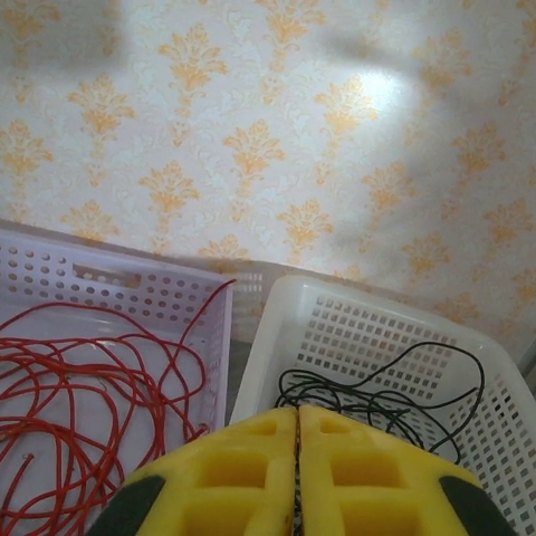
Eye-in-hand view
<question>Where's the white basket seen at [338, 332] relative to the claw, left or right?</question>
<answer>Right</answer>
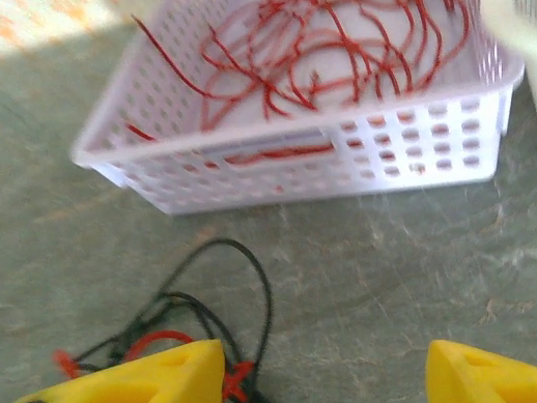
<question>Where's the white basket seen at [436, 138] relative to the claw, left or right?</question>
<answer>Right</answer>
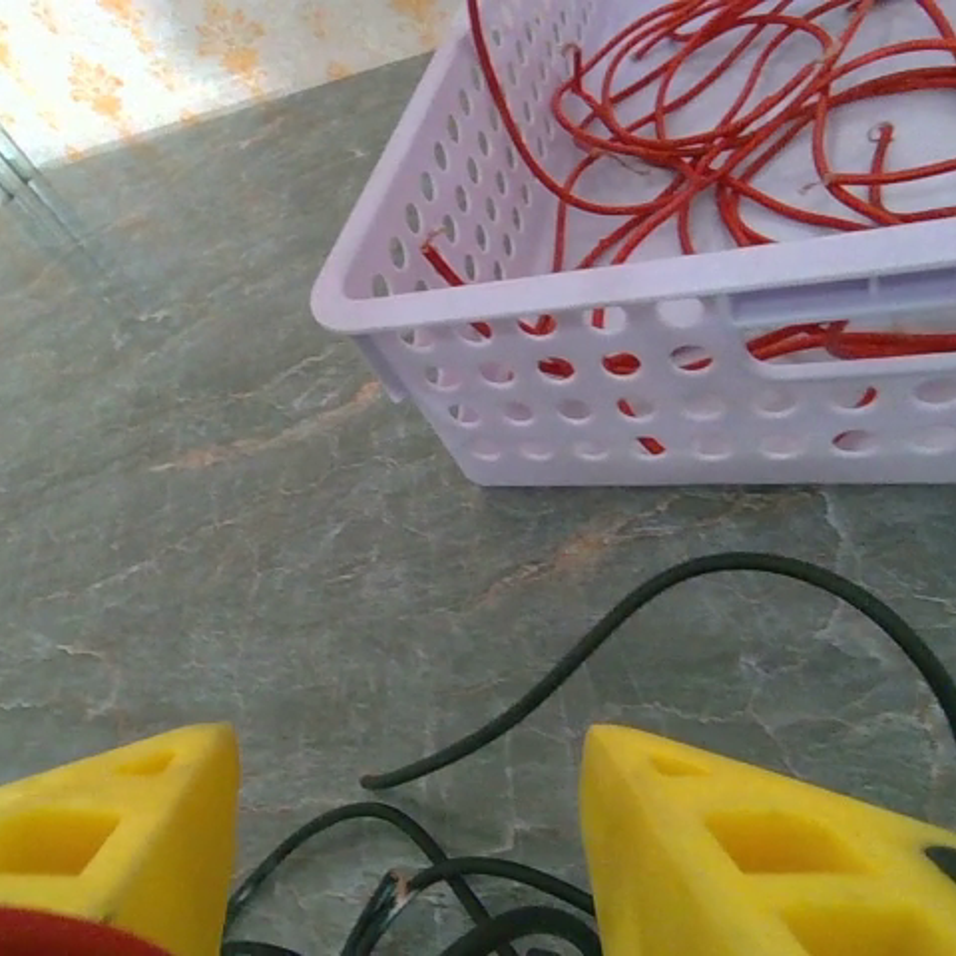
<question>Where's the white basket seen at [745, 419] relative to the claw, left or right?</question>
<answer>Right</answer>
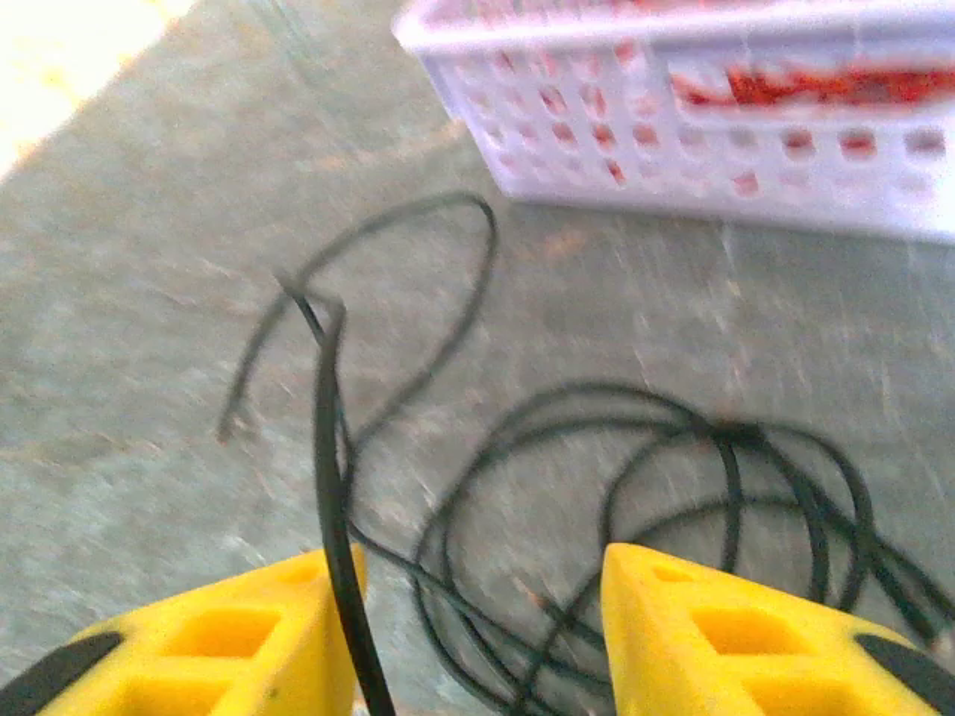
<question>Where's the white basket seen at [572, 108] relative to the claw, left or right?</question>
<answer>Right</answer>
